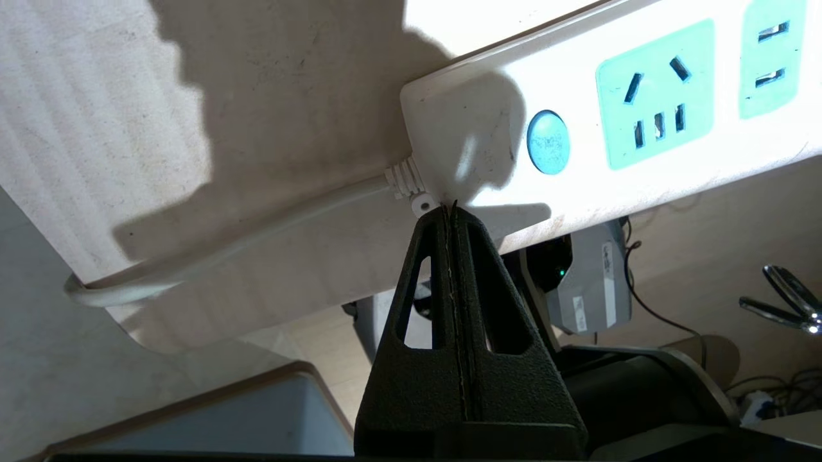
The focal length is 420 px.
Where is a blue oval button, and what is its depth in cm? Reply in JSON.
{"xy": [546, 136], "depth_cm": 12.5}
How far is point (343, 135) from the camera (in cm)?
14.0
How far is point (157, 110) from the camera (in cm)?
12.8
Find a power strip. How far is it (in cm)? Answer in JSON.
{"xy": [589, 171], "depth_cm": 13.1}
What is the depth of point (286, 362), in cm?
112.2
